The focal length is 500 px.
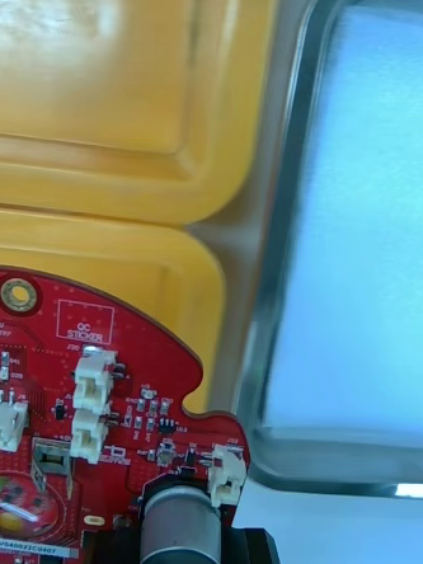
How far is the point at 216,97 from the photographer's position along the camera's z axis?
170mm

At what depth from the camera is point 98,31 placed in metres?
0.218

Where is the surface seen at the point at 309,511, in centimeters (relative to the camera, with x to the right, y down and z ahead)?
(6.3, 14.8, 31.6)

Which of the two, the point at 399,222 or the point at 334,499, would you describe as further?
the point at 334,499

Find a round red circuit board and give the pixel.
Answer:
(32, 436)

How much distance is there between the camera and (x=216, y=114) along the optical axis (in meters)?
0.172

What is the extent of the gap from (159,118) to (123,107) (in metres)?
0.017

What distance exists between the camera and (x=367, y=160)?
0.247m

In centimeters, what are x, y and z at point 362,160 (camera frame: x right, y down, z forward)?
(7.2, -5.8, 24.7)

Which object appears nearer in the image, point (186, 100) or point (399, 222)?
point (186, 100)

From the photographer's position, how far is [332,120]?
0.784 feet

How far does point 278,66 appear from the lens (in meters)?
0.232

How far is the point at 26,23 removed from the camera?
21.3 centimetres

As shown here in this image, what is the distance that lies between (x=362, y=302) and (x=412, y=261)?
3.3cm

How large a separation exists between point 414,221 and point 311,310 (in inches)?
2.67

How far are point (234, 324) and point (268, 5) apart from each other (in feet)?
0.495

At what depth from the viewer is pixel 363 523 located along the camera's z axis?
0.324m

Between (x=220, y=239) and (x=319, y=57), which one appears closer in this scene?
(x=319, y=57)
